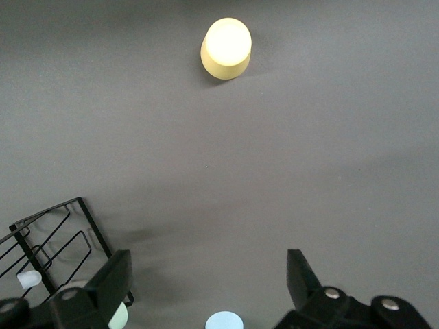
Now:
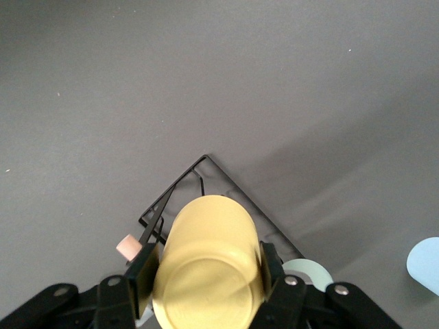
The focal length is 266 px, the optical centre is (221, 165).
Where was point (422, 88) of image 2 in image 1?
[282, 176]
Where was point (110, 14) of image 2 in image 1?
[53, 66]
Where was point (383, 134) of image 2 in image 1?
[248, 202]
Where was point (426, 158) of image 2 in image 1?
[277, 226]
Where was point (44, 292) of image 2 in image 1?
on the gripper
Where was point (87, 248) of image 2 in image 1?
out of view
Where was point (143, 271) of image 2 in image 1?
on the gripper
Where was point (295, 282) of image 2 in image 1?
on the gripper
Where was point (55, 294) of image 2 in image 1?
on the gripper
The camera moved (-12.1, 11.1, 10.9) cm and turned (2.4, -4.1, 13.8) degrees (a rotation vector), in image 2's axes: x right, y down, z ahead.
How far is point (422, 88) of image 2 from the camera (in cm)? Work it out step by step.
Match in image 1: (282, 176)
Lens distortion: small
Corrected for the turn = (282, 176) rotated by (-2.4, 4.1, -13.8) degrees = (305, 170)
Shift in x = 305 - 422 = -117 px
Pixels from centre = 305 - 221 = 84 px
Depth = (focal length * move right - pixels from centre * move ahead) / shift = (266 * (-12.1) - 84 * 10.9) / (-117) = (-3218.6 - 915.6) / (-117) = -4134.2 / (-117) = 35.3 cm
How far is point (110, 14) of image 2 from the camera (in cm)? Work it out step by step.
Match in image 1: (53, 66)
Lens distortion: small
Corrected for the turn = (53, 66) rotated by (-2.4, 4.1, -13.8) degrees = (64, 120)
Shift in y = 120 - 14 = 106 px
Pixels from centre = 120 - 165 = -45 px
Depth = (focal length * move down - pixels from centre * move ahead) / shift = (266 * 11.1 - (-45) * 10.9) / 106 = (2952.6 - (-490.5)) / 106 = 3443.1 / 106 = 32.5 cm
